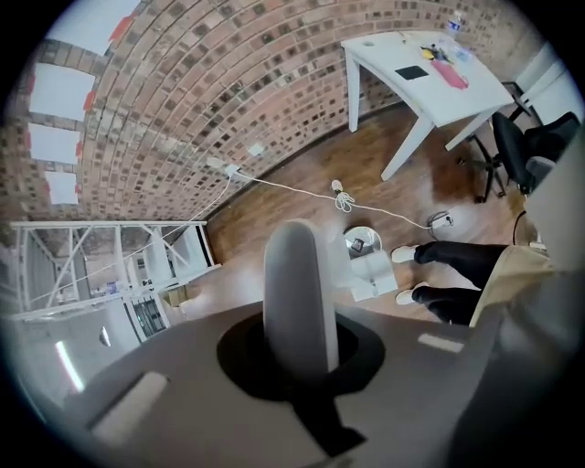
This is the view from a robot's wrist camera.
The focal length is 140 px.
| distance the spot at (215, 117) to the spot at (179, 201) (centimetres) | 82.5 |
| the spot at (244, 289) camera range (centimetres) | 141.4 |
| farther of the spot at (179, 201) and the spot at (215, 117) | spot at (179, 201) |
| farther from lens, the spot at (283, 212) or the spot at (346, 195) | spot at (283, 212) |
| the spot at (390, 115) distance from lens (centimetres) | 88.4 |
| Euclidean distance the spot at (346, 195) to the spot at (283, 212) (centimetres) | 55.9 |
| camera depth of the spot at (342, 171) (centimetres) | 106.1 |
